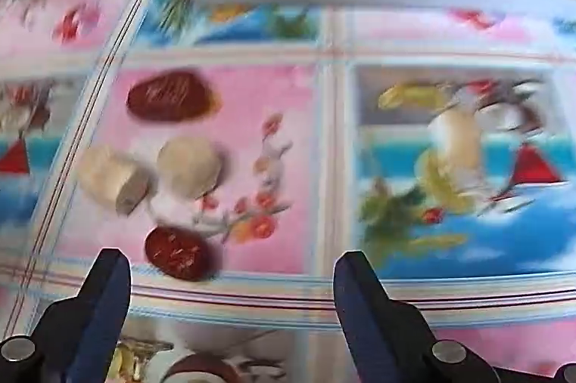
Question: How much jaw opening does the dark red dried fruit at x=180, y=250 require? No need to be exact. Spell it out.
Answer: two centimetres

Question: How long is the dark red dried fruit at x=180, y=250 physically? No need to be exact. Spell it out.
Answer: three centimetres

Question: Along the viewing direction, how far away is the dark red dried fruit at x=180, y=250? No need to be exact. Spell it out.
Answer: nineteen centimetres

